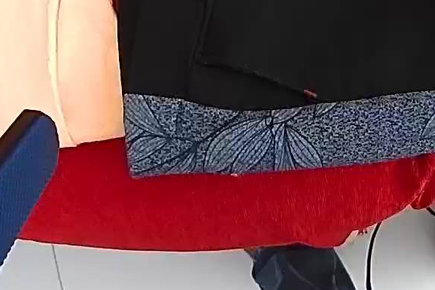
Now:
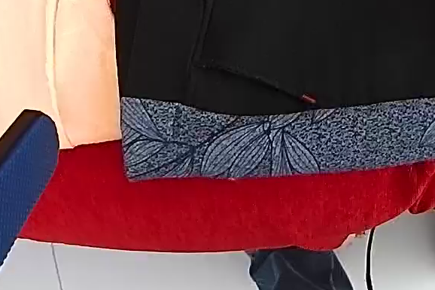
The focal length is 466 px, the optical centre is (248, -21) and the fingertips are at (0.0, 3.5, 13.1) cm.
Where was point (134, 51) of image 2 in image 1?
[135, 49]
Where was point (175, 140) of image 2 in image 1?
[178, 136]
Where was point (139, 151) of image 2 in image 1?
[142, 148]
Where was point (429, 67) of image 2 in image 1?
[428, 60]
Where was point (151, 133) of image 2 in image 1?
[154, 129]
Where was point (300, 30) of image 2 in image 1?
[299, 21]
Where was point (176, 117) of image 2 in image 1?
[179, 113]
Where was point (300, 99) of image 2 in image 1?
[302, 94]
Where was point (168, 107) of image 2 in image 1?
[171, 103]
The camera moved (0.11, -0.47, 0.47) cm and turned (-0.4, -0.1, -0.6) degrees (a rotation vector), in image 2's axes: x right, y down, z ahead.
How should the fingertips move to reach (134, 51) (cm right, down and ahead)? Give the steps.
Same point in image 1: (135, 49)
Lens distortion: small
Corrected for the turn = (135, 49) rotated by (0.4, 0.1, 0.6) degrees = (135, 44)
Parallax in y = 44 − 51 = -7 px, too small to triangulate
Estimated depth ≈ 32.0 cm
Right of the camera ≈ -8.1 cm
Down from the camera ≈ 5.1 cm
From the fingertips = (right, down, depth) − fingertips = (-8.1, 5.1, 32.0) − (0.0, 3.5, 13.1) = (-8.1, 1.6, 18.9) cm
Would the fingertips close on that exact spot? no
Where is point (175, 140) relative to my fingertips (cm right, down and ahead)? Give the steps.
Same point in image 1: (178, 136)
Lens distortion: too large to triangulate
Estimated depth ≈ 29.7 cm
Right of the camera ≈ -4.9 cm
Down from the camera ≈ 10.8 cm
From the fingertips = (right, down, depth) − fingertips = (-4.9, 10.8, 29.7) − (0.0, 3.5, 13.1) = (-4.9, 7.3, 16.6) cm
Would the fingertips close on that exact spot? no
